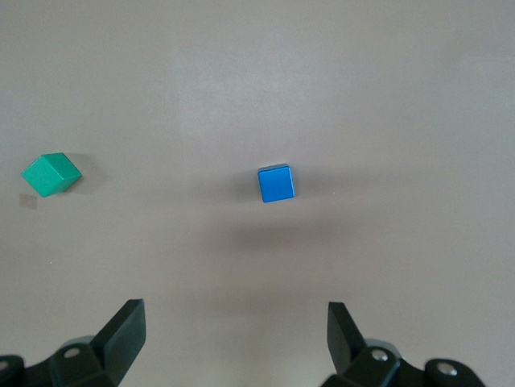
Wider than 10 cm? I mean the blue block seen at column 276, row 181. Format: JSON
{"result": false}

